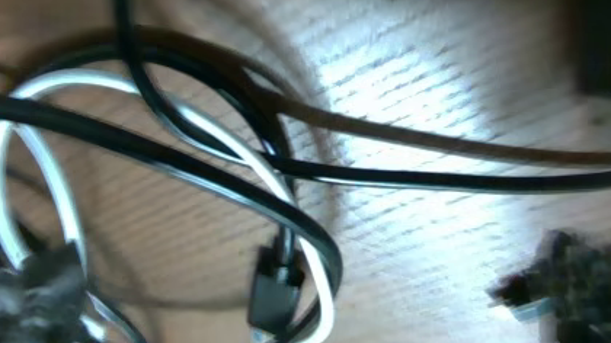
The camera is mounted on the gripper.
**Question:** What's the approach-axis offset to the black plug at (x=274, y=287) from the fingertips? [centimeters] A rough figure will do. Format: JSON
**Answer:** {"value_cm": 3}

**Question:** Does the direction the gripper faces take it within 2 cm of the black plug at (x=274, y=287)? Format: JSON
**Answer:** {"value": false}

